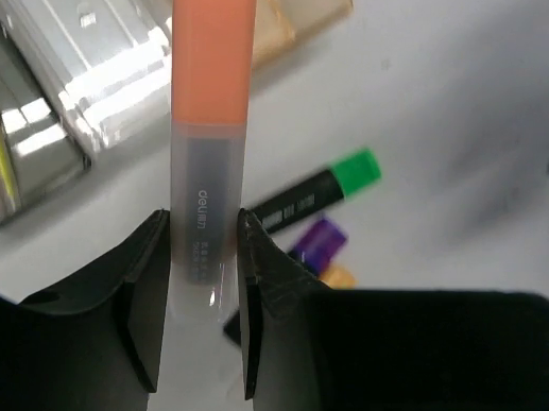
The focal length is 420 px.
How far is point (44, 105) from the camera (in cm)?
25.2
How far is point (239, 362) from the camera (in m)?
0.287
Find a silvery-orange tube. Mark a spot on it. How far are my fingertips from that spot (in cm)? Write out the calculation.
Where the fingertips would meet: pixel (204, 221), depth ≈ 14.9 cm
Silvery-orange tube: pixel (213, 4), depth ≈ 10.7 cm
Ahead = object depth - fingertip depth = 10.7 - 14.9 = -4.2 cm
Right of the fingertips ≈ 0.4 cm
Down from the fingertips ≈ -6.0 cm
Total distance = sqrt(ahead^2 + right^2 + down^2) = sqrt((-4.2)^2 + 0.4^2 + (-6.0)^2) = 7.3 cm
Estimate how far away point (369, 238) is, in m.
0.303
